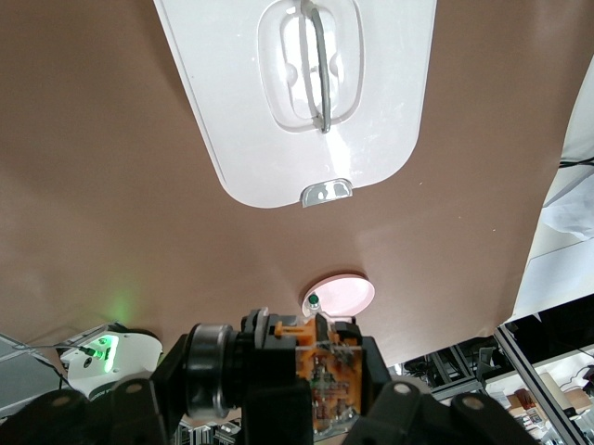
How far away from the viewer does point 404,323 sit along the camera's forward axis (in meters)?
1.05

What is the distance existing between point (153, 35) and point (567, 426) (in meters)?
1.40

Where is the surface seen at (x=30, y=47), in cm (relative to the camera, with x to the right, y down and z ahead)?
(-30.3, -20.1, 40.1)

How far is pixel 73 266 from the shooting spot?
2.081 ft

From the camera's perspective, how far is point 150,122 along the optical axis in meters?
0.49

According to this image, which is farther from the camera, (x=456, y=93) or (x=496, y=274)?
(x=496, y=274)

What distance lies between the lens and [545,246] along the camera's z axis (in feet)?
3.12

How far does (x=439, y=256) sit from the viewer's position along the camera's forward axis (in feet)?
2.81

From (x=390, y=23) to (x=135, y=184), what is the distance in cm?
42.0

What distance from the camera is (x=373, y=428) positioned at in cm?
8.6

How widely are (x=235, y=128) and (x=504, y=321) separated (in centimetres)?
121.8

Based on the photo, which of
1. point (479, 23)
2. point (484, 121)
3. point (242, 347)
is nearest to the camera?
point (242, 347)

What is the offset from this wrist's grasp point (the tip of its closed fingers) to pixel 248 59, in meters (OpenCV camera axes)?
(-0.035, -0.208, 0.148)

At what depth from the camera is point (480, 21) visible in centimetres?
48.7

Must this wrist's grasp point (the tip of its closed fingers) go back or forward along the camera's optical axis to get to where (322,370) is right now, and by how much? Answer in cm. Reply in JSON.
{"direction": "back", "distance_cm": 3.9}

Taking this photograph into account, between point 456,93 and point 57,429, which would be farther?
point 456,93

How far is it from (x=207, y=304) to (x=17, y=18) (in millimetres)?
577

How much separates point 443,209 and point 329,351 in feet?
2.24

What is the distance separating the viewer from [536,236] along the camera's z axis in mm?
908

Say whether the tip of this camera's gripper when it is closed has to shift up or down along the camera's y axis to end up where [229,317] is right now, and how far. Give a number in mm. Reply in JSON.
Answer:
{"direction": "down", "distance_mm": 152}

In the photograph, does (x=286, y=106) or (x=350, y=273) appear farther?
(x=350, y=273)

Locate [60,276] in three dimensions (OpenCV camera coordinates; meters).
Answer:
(-0.433, 0.091, 0.645)

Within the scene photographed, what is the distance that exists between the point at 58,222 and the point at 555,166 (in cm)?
92.2

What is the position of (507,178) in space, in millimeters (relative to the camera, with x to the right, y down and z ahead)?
(417, -97, 720)

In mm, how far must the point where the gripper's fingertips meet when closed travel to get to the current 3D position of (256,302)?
676

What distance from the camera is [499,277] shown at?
99.5 cm

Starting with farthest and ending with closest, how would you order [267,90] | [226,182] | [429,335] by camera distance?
[429,335], [226,182], [267,90]
